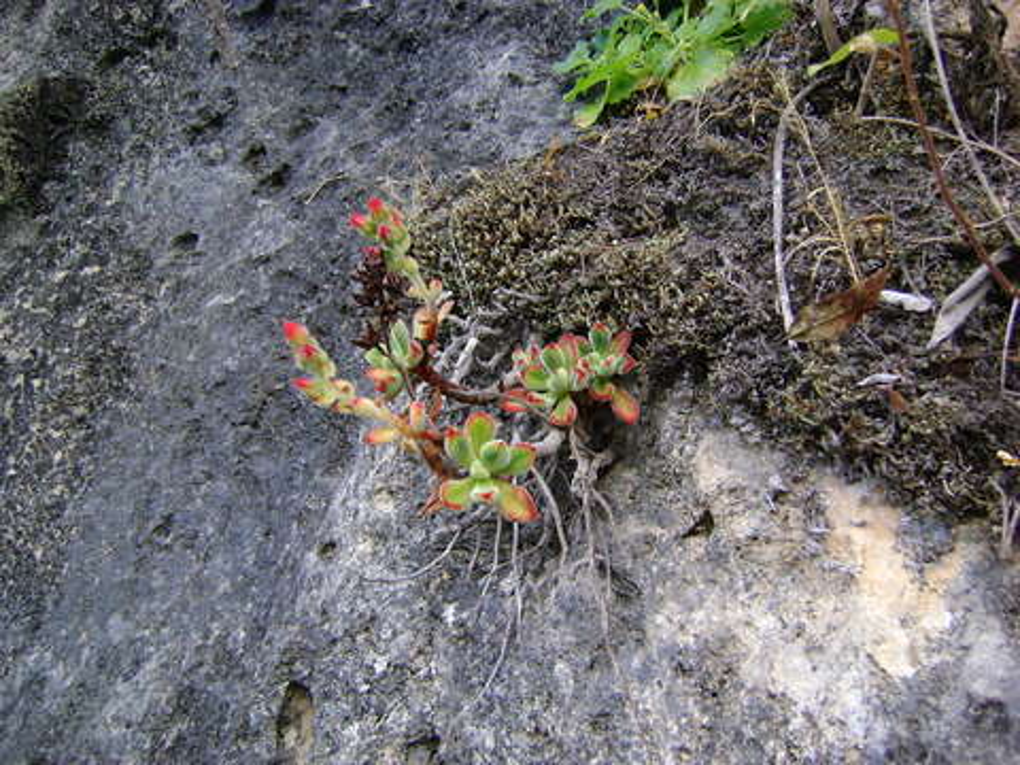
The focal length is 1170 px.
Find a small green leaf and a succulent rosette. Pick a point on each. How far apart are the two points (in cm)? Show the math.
Small green leaf: pixel (857, 47), depth ~ 54.7 cm
Succulent rosette: pixel (574, 377), depth ~ 51.6 cm
Difference across the image ~ 20.3 cm
Depth difference = 54.7 - 51.6 = 3.1 cm
Straight-line distance = sqrt(difference across the image**2 + depth difference**2) = sqrt(20.3**2 + 3.1**2) = 20.5 cm
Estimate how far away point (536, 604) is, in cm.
51.8
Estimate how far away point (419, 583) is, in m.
0.547
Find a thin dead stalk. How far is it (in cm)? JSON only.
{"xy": [778, 200], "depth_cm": 54.5}
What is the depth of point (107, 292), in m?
0.735
